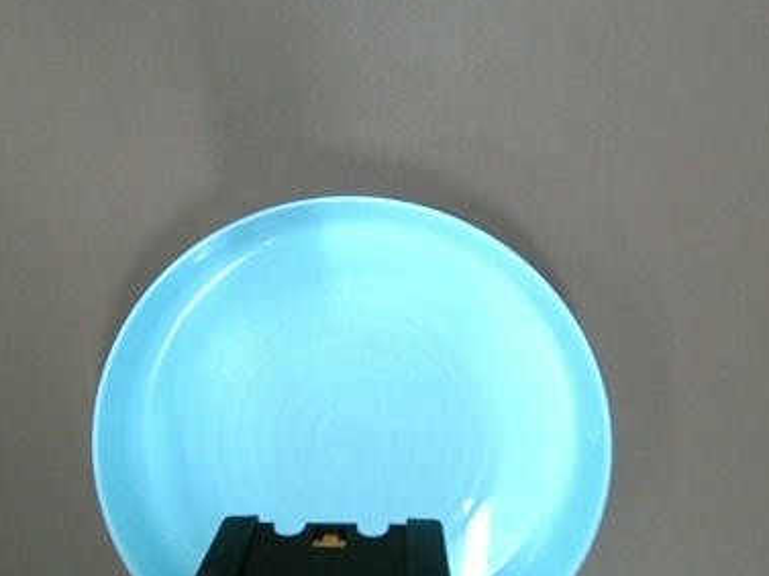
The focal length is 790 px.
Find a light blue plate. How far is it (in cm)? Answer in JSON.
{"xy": [343, 360], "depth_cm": 29.1}
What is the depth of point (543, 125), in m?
0.285
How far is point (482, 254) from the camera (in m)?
0.279
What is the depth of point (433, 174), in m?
0.287
